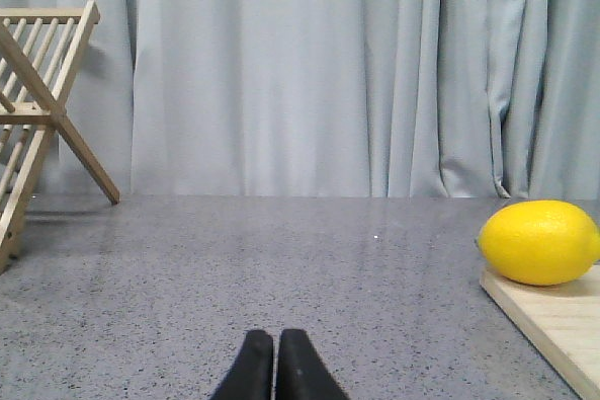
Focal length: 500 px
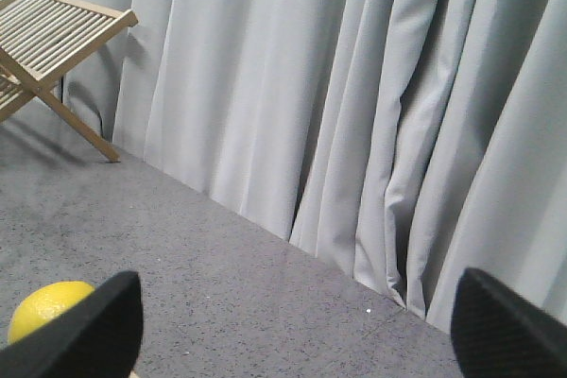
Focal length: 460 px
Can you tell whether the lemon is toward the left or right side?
left
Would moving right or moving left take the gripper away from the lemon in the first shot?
left
